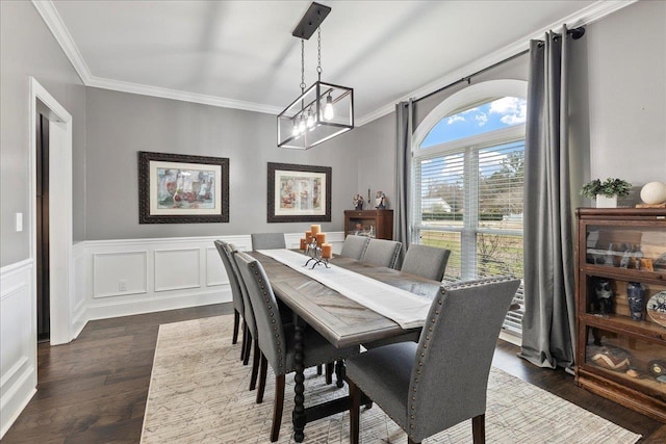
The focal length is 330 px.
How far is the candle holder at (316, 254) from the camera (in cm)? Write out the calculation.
Edge pixels: (318, 234), (318, 266)
Actual size ≈ 29.2 cm
Apparent size = 266 - 234 = 32 px
Depth = focal length * actual size / apparent size = 330 * 29.2 / 32 = 301.1 cm
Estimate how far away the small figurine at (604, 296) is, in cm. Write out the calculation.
Edge pixels: (601, 278), (607, 314)
Actual size ≈ 26.1 cm
Apparent size = sqrt((607 - 601)^2 + (314 - 278)^2) = 36 px
Depth = focal length * actual size / apparent size = 330 * 26.1 / 36 = 239.2 cm
